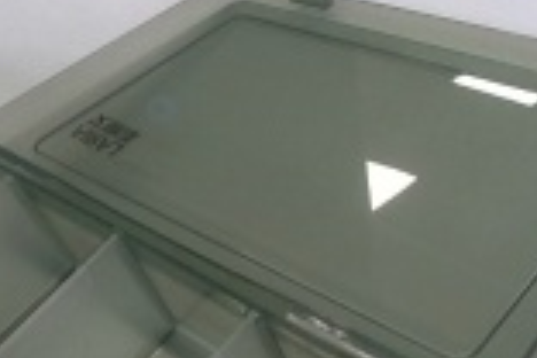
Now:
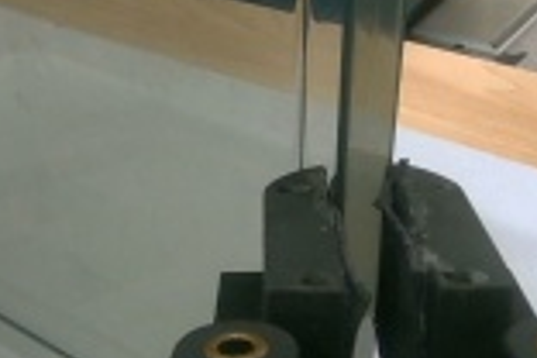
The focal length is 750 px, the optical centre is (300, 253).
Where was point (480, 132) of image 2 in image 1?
out of view
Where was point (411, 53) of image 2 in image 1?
out of view
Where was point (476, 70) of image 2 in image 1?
out of view
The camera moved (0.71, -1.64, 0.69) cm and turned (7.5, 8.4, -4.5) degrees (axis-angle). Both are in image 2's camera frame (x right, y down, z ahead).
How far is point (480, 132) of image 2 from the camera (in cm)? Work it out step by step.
Match in image 1: out of view, so can't triangulate
Depth by eye: about 34.0 cm
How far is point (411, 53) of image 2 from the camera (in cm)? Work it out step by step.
Match in image 1: out of view, so can't triangulate
Depth by eye: about 39.5 cm
